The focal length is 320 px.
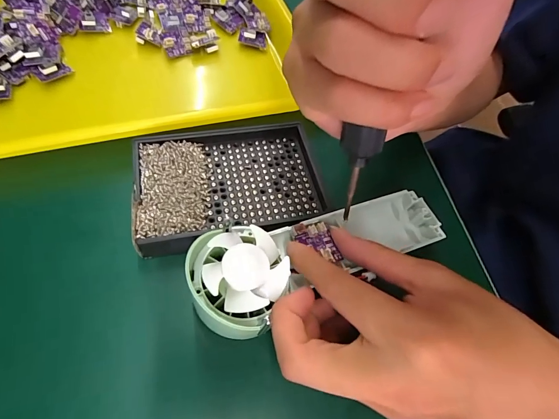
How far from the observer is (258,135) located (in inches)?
10.56

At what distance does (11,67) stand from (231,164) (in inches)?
8.62

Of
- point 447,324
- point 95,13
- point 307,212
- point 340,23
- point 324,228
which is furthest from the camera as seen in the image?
point 95,13

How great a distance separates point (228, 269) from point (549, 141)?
282mm

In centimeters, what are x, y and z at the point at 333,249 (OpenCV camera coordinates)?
(3.4, 2.6, 21.3)

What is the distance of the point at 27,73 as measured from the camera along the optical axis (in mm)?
270

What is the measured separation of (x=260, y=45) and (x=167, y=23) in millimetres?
99

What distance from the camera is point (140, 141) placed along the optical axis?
0.237m

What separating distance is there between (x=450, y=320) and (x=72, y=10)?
0.400m

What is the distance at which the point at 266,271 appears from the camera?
18.0 centimetres

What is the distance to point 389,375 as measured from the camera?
0.478ft

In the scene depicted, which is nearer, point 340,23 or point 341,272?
point 340,23

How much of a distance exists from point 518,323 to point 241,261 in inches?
5.56

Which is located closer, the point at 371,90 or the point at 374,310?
the point at 371,90

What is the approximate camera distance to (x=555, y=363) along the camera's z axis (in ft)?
0.543

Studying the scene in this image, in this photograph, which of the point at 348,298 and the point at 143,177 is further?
the point at 143,177

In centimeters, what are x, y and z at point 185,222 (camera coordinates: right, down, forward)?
(-6.5, 0.9, 21.7)

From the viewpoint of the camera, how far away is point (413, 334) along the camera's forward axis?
0.142 metres

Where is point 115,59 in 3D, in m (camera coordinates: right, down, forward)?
(-0.165, -0.150, 0.310)

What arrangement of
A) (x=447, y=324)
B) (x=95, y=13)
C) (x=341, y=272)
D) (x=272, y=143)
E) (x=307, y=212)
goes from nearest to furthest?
(x=447, y=324)
(x=341, y=272)
(x=307, y=212)
(x=272, y=143)
(x=95, y=13)

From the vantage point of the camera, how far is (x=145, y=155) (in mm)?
234

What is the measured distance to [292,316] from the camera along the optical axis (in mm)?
168

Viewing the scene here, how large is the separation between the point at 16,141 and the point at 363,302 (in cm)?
25.5
